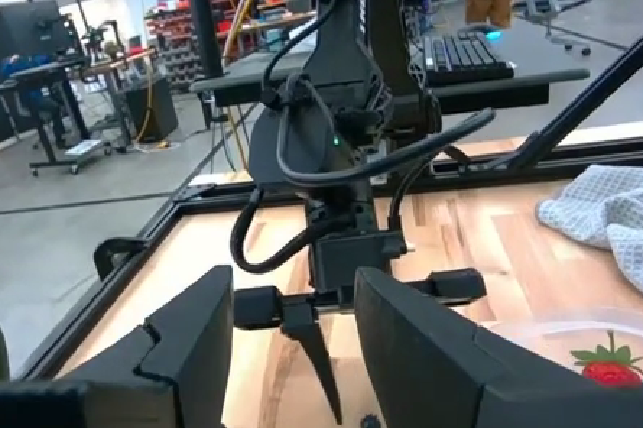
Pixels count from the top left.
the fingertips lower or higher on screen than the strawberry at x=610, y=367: higher
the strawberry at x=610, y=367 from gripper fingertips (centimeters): 43
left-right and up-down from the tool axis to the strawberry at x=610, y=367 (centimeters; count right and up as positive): 30, -21
